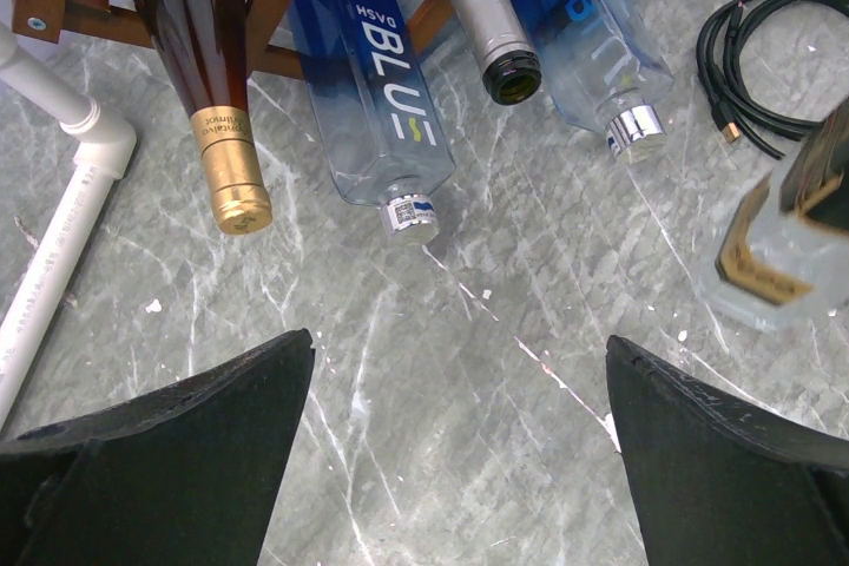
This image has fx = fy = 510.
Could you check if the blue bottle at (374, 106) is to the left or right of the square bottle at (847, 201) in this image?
left
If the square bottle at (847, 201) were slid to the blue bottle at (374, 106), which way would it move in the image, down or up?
up
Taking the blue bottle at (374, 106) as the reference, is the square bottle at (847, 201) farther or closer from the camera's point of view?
closer
